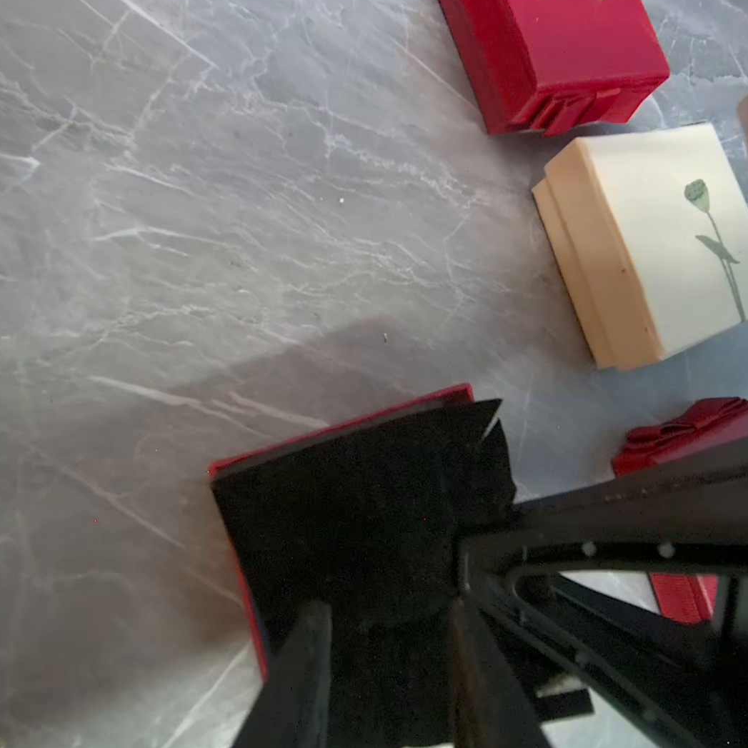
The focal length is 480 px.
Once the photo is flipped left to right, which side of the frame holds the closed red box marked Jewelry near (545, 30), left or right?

Left.

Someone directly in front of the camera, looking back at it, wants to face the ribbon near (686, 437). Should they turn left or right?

Left.

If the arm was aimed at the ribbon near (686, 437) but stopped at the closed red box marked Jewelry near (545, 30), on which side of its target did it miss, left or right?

Left.

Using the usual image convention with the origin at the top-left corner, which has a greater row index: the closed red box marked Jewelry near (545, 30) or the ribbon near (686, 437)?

The ribbon.

